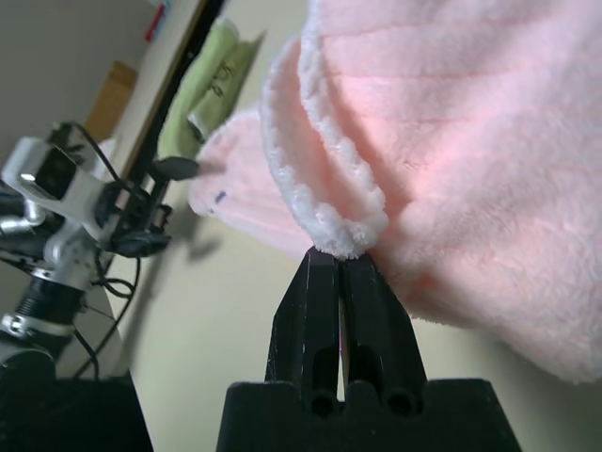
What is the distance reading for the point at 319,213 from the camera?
114 millimetres

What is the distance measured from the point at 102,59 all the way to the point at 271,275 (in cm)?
212.9

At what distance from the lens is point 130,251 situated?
0.35 meters

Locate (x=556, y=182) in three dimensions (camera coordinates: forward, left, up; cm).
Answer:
(9.5, -6.7, 1.1)

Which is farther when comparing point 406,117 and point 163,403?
point 163,403

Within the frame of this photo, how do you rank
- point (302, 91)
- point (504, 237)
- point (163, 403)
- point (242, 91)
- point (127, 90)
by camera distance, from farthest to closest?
point (127, 90) → point (242, 91) → point (163, 403) → point (302, 91) → point (504, 237)

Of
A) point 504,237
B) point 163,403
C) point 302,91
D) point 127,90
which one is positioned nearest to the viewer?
point 504,237

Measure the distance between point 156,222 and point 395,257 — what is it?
0.31 meters

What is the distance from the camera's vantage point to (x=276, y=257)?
25.2cm

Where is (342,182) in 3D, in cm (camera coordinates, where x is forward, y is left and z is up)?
(12.8, -1.6, 1.5)

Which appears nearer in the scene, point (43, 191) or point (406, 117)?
point (406, 117)

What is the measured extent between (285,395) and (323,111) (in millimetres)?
101

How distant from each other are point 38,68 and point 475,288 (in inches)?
88.77

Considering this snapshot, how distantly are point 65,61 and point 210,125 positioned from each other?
186.0cm

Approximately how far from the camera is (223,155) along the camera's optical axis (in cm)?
35.1

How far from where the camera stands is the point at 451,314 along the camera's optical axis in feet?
0.36

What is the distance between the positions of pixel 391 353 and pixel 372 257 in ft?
0.13

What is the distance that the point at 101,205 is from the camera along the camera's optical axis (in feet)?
1.15

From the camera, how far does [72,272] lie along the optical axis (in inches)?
15.58

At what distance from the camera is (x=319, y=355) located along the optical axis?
0.256 feet

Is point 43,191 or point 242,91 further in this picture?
point 242,91

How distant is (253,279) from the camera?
264 millimetres

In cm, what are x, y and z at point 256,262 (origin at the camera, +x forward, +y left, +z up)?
(27.0, 3.0, -2.6)
